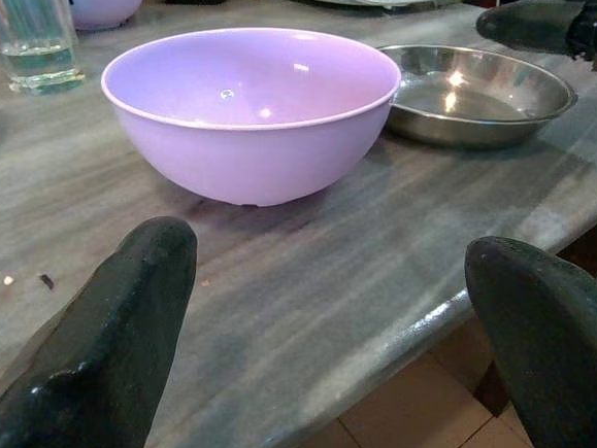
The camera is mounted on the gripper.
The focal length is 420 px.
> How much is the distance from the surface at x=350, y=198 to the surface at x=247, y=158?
0.076 metres
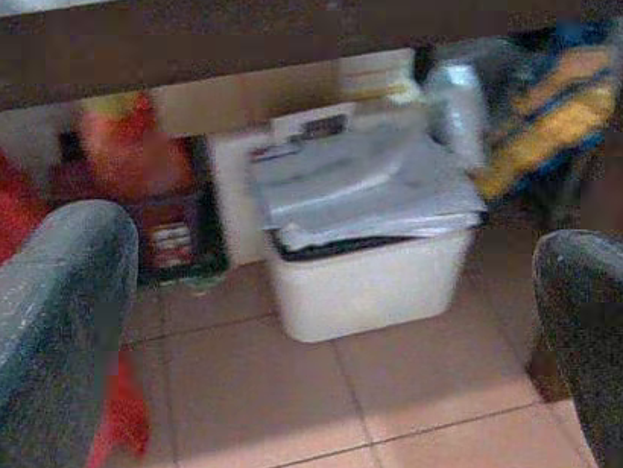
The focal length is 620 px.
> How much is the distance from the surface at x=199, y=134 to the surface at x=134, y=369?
0.406 metres
